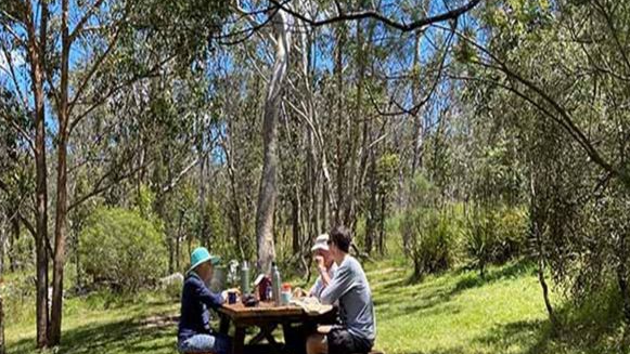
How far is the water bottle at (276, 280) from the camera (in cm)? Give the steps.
Edge pixels: (275, 261), (277, 304)
True span ≈ 34.2 cm
Span in pixels = sqrt((277 - 275)^2 + (304 - 261)^2) = 43 px
Focal length ≈ 720 px
Distance = focal length * true span / span in pixels = 720 * 34.2 / 43 = 572.7 cm
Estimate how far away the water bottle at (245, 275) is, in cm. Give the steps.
Edge pixels: (244, 260), (245, 295)
True span ≈ 29.9 cm
Span in pixels = sqrt((245 - 244)^2 + (295 - 260)^2) = 35 px
Distance = focal length * true span / span in pixels = 720 * 29.9 / 35 = 615.1 cm
